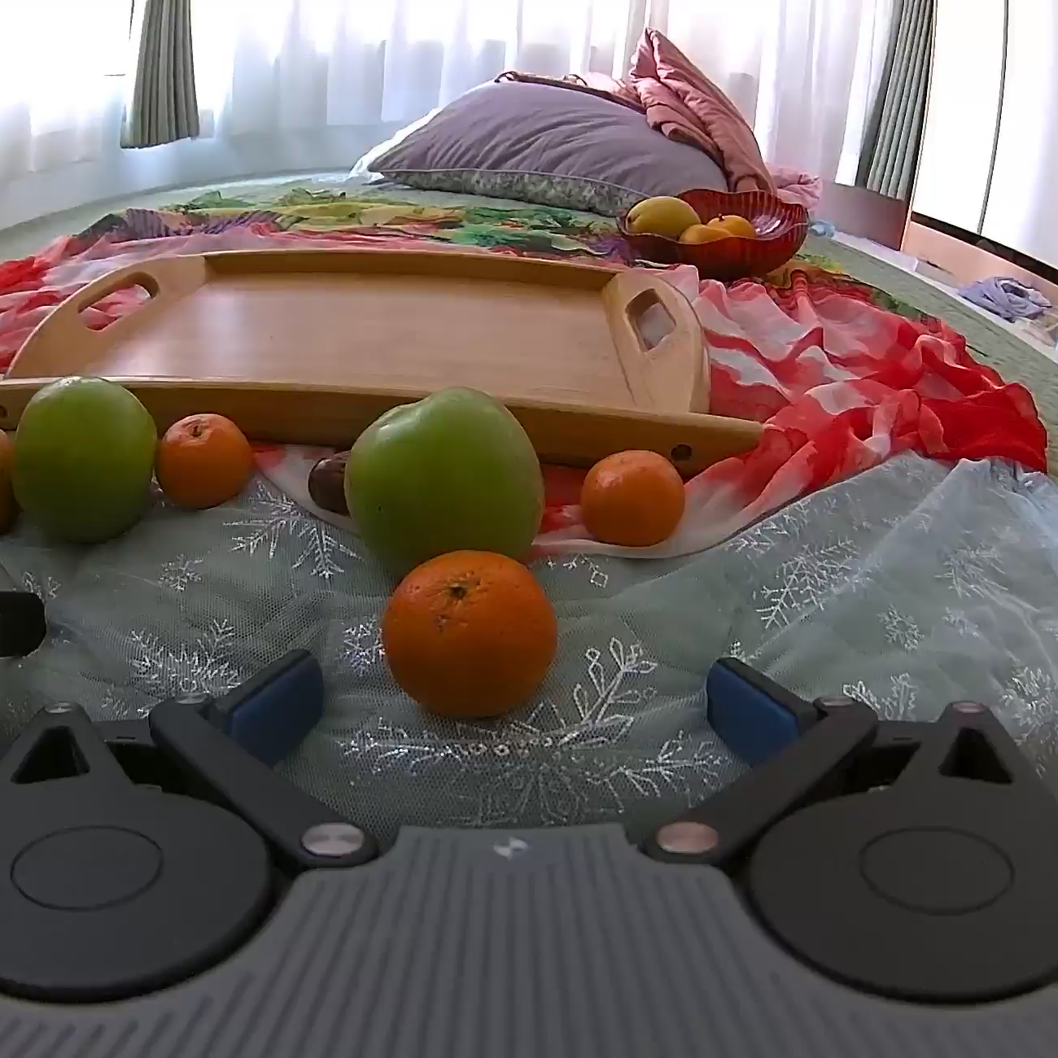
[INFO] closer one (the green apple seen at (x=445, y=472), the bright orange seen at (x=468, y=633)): bright orange
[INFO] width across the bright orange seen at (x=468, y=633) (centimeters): 3.9
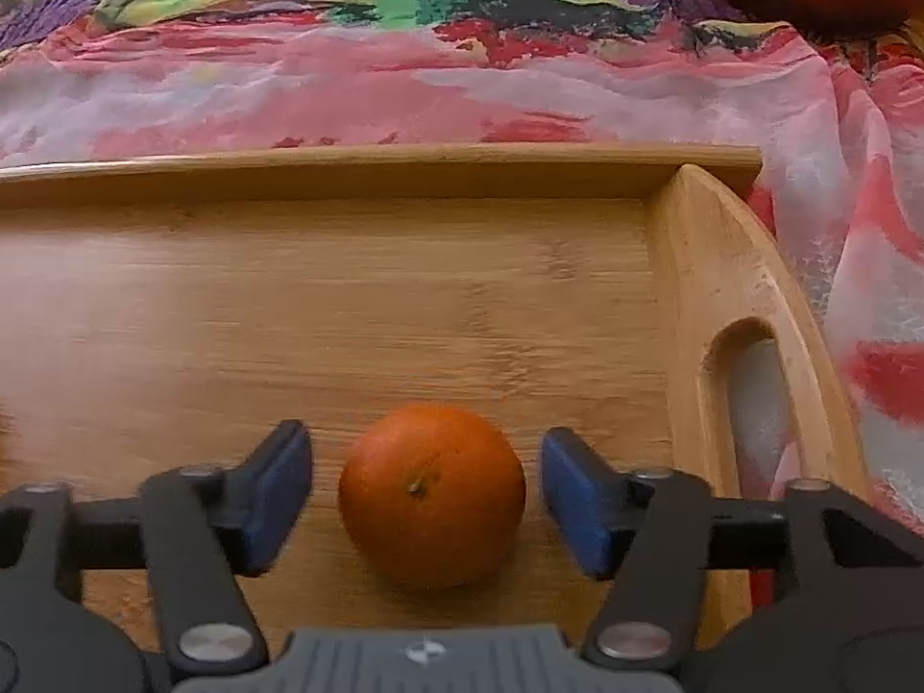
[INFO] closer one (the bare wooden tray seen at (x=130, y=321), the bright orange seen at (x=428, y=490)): bright orange
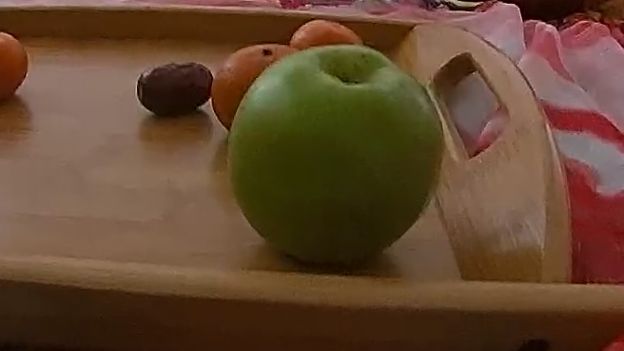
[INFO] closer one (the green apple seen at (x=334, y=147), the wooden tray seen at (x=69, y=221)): green apple
